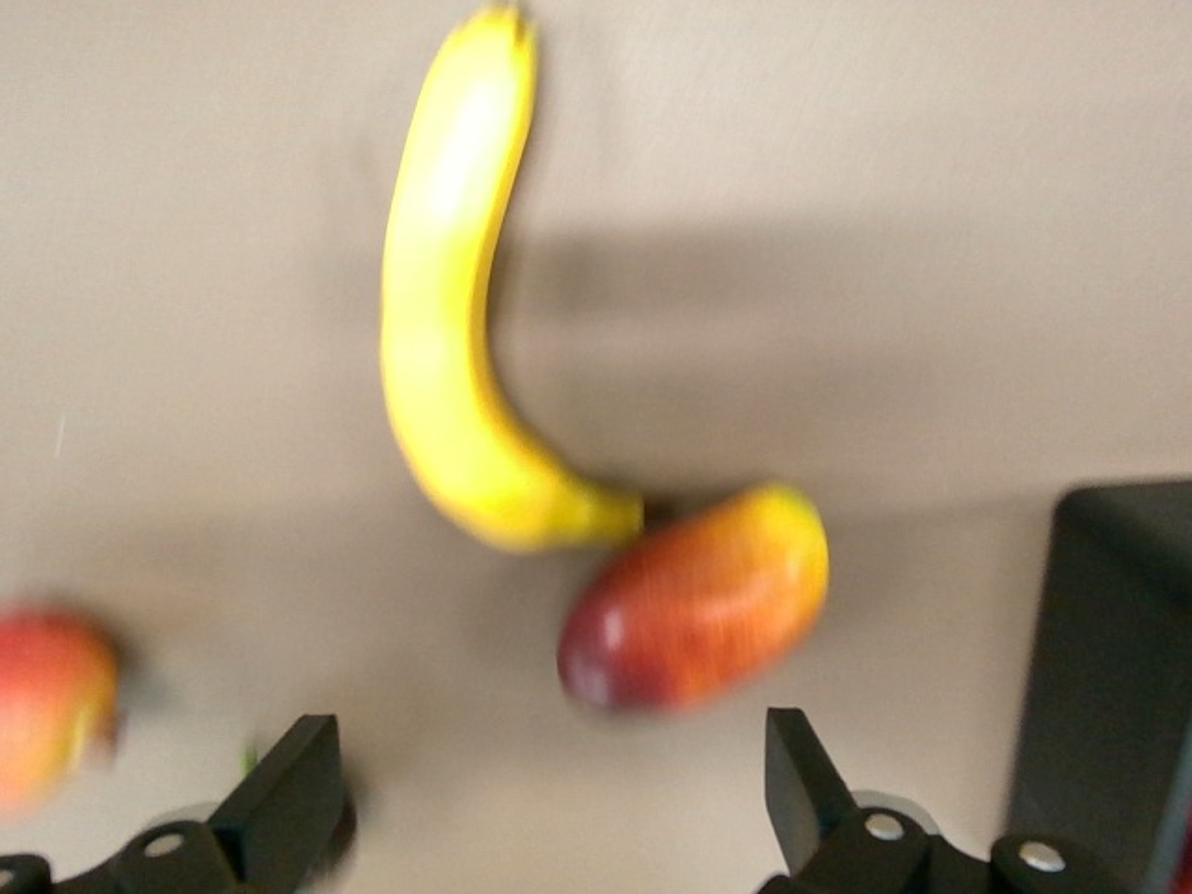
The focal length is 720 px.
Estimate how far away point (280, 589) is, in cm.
32.4
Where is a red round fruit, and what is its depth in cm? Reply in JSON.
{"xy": [47, 699], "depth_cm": 29.2}
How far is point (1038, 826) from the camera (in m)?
0.327
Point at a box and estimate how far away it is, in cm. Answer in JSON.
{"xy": [1118, 671], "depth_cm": 26.2}
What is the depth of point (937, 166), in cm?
25.0
